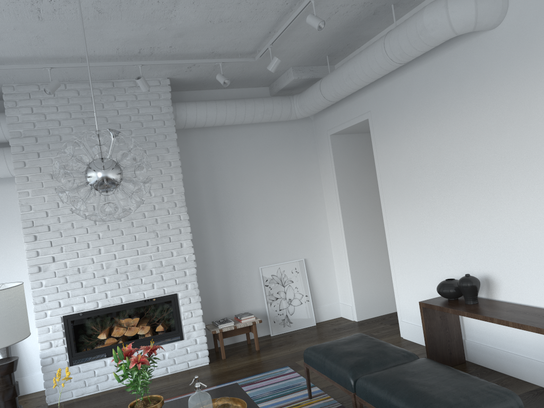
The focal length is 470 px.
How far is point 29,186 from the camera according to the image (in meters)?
4.72

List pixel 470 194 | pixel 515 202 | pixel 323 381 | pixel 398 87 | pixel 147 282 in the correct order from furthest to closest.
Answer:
pixel 147 282 > pixel 398 87 > pixel 323 381 > pixel 470 194 > pixel 515 202

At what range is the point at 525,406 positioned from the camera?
327cm

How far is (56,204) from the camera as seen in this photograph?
15.7 feet

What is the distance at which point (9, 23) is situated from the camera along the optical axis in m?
3.44

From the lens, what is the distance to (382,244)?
6.29 meters

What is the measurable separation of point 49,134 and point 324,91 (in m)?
2.92

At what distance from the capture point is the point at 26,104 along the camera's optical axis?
4746 mm

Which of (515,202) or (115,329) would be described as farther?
(115,329)

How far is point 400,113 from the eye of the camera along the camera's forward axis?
467 centimetres

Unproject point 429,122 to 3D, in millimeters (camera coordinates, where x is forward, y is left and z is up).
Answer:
(4300, -1438, 739)

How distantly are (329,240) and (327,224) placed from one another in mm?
212

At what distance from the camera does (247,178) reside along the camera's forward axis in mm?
6120

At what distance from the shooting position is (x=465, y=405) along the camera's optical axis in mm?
2459

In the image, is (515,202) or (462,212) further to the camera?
(462,212)

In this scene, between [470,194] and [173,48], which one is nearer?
[470,194]

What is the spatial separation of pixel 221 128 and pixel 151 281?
2145 mm

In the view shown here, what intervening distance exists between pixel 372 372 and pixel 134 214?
9.89 ft

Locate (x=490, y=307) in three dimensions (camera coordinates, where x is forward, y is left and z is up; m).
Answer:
(3.60, -1.67, -0.79)

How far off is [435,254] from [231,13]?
2839mm

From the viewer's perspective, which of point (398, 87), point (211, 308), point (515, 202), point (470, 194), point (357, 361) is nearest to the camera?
point (357, 361)

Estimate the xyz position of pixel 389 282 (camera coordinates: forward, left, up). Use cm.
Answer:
(629, -156, -105)

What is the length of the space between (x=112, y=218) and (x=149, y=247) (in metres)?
2.38
